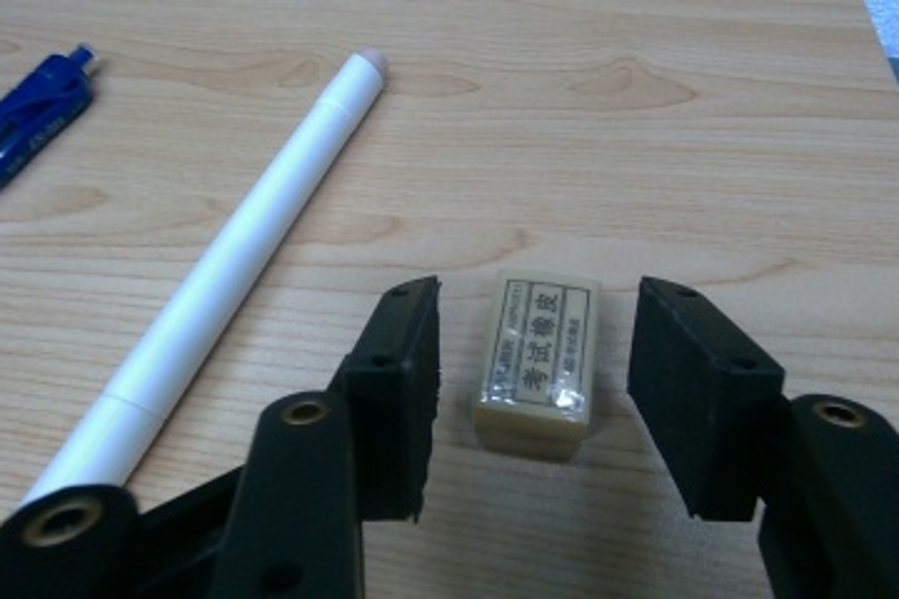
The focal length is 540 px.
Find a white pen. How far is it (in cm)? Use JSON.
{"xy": [108, 443], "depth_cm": 10.2}
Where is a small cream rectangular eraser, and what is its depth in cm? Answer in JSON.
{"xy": [533, 403], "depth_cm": 10.2}
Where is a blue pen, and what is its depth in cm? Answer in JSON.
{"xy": [48, 98], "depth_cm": 16.1}
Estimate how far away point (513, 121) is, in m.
0.161
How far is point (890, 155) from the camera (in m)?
0.150
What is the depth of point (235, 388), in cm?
11.8
